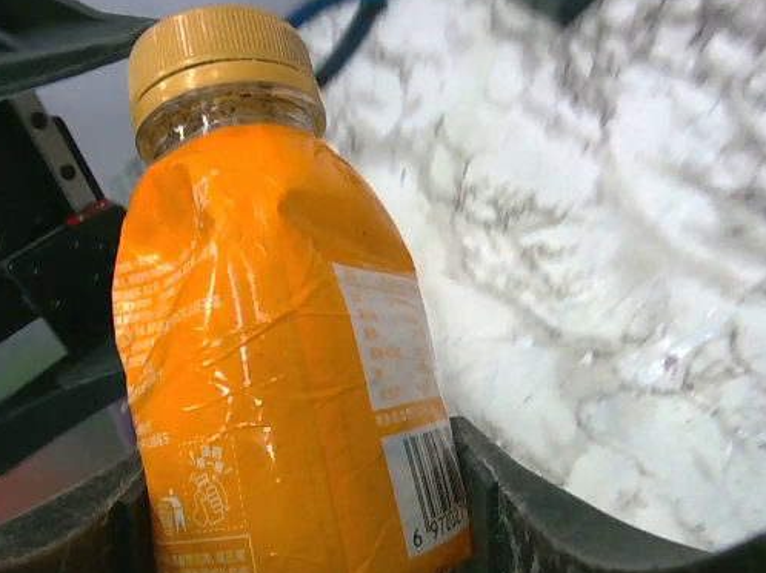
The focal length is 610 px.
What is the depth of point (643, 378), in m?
0.35
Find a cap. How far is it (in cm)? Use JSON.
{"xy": [225, 43], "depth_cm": 11.4}
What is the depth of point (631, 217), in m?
0.38
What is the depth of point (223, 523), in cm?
9.1
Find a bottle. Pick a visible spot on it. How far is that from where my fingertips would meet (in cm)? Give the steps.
Where the fingertips would meet: at (331, 430), depth ≈ 14.9 cm
Bottle: at (308, 501), depth ≈ 9.1 cm
Ahead = object depth − fingertip depth = 9.1 − 14.9 = -5.8 cm
Right of the fingertips ≈ -0.1 cm
Down from the fingertips ≈ 0.3 cm
Total distance = √(ahead² + right² + down²) = √((-5.8)² + (-0.1)² + 0.3²) = 5.8 cm
